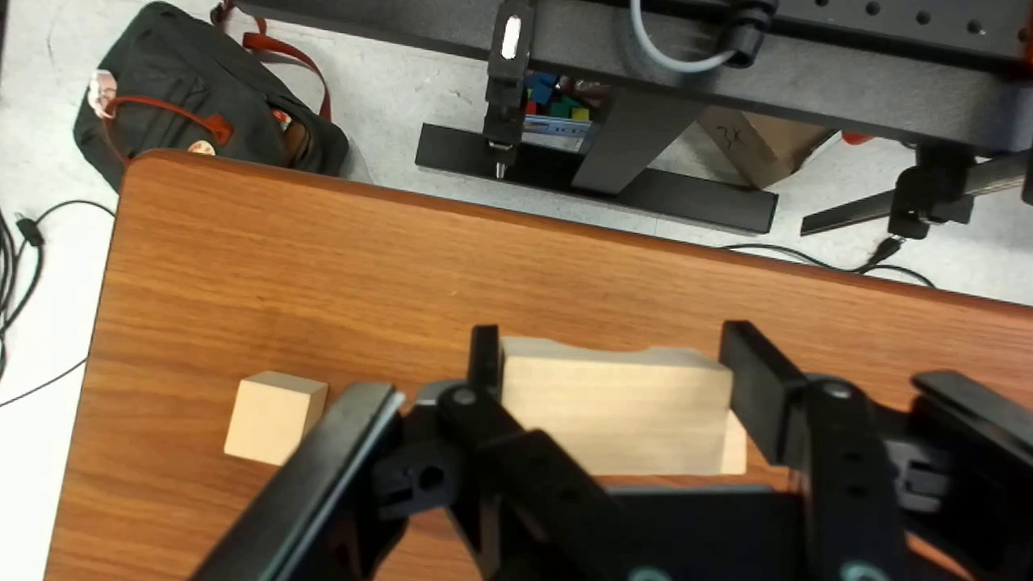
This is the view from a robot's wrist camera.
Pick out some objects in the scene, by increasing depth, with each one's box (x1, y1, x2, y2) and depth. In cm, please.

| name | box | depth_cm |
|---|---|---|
| dark gray backpack | [74, 2, 349, 190] | 84.5 |
| brown cardboard box | [698, 107, 835, 188] | 89.6 |

